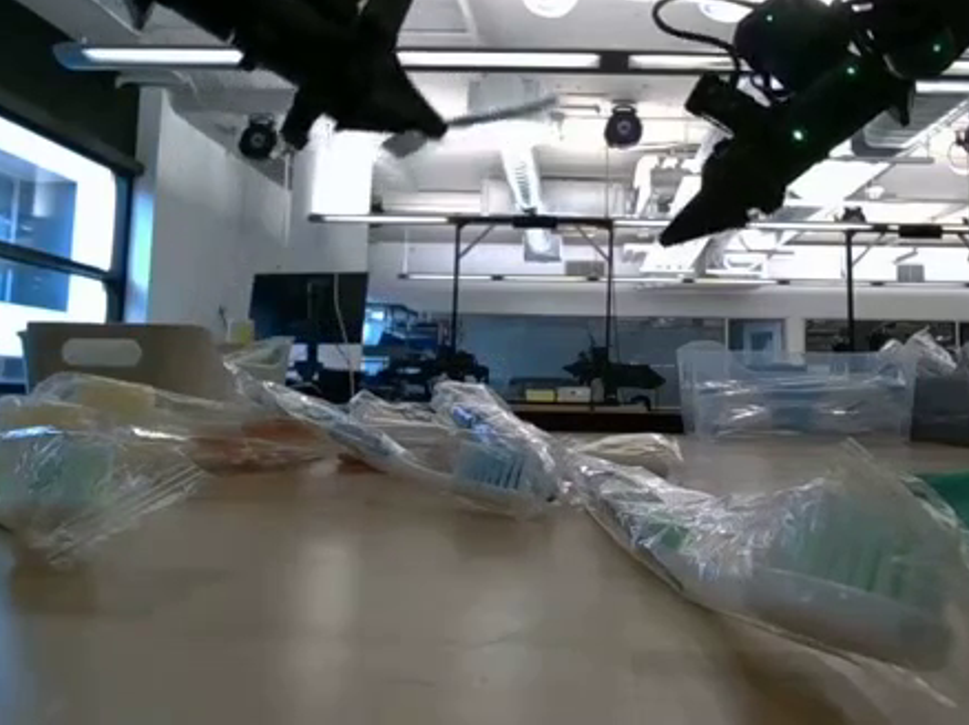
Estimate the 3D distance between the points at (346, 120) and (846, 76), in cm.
37.6
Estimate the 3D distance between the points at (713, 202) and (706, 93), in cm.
8.7
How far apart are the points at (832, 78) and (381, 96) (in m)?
0.338
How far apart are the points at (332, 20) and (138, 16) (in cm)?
11.8
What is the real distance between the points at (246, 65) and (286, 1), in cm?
5.4
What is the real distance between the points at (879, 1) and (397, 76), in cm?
35.5
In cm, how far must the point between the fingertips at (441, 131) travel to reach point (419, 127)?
2.3
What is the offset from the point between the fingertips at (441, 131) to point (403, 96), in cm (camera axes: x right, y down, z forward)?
-2.2, -1.8, -3.1
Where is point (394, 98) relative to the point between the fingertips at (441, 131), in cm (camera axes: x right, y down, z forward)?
-2.7, -1.5, -3.7
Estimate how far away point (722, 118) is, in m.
0.566
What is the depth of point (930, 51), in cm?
52.5
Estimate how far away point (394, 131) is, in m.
0.555
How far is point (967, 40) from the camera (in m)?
0.540
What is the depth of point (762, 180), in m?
0.505
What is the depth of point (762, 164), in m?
0.504
